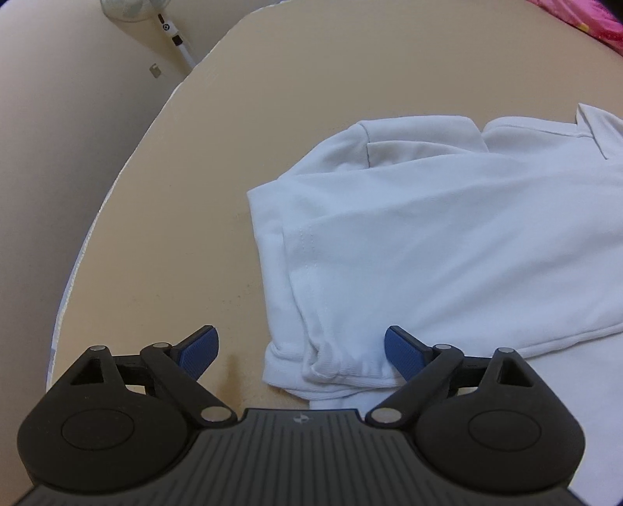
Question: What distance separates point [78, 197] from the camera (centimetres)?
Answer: Its depth is about 98.2 cm.

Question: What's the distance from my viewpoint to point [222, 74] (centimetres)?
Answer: The camera is 47.4 cm from point [222, 74].

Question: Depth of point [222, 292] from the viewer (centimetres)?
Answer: I'd estimate 21.9 cm.

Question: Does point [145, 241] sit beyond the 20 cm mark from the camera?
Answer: yes

